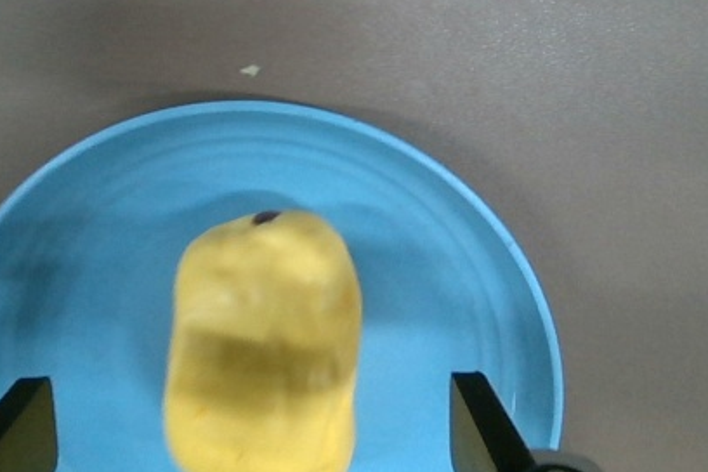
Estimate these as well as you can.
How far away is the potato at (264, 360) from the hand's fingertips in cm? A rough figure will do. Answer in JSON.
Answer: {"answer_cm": 3}
